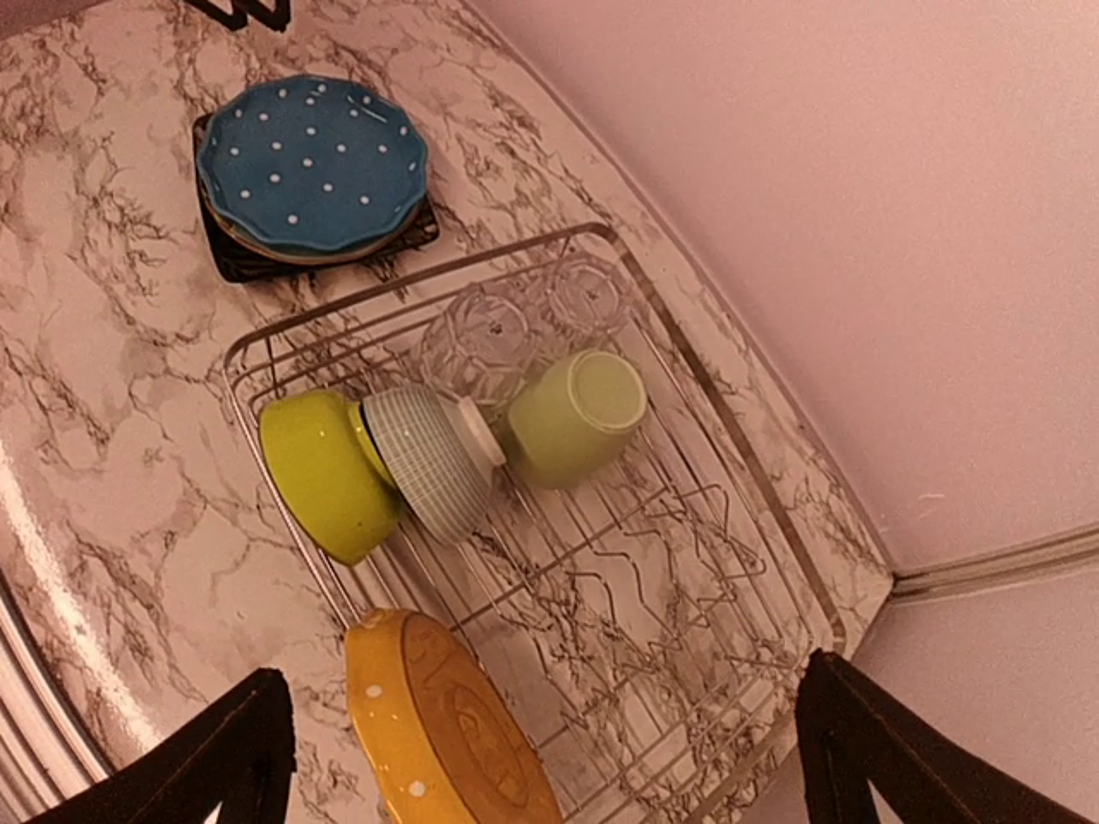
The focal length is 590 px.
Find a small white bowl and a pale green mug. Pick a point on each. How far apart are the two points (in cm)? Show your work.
Small white bowl: pixel (440, 454), depth ≈ 32.6 cm
Pale green mug: pixel (574, 419), depth ≈ 35.7 cm
Difference across the image ≈ 7.8 cm
Depth difference = 35.7 − 32.6 = 3.1 cm
Total distance = √(difference across the image² + depth difference²) = √(7.8² + 3.1²) = 8.4 cm
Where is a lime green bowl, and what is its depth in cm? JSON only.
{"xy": [333, 481], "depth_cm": 29.7}
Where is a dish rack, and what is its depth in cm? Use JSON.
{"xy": [643, 610], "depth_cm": 46.8}
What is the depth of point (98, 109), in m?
0.414
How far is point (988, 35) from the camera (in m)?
0.316
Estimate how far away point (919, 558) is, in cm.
60.9
